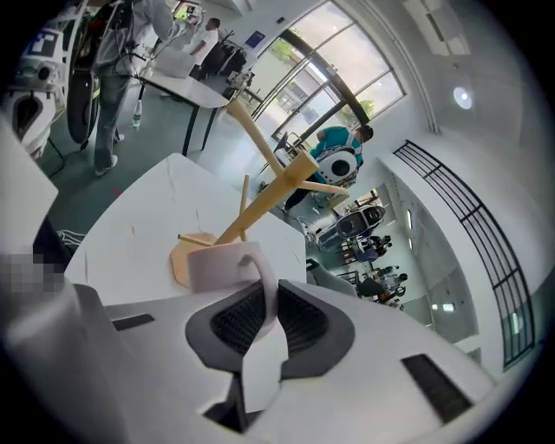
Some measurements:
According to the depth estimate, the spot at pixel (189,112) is 64.7 inches from the camera.
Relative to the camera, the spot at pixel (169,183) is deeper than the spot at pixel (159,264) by 4.1 inches.
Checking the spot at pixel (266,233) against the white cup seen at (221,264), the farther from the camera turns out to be the spot at pixel (266,233).
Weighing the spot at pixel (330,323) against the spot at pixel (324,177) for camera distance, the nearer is the spot at pixel (330,323).
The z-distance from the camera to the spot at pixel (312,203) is 129.5 inches.
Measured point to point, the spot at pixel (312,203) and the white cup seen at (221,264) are 132.3 inches apart.
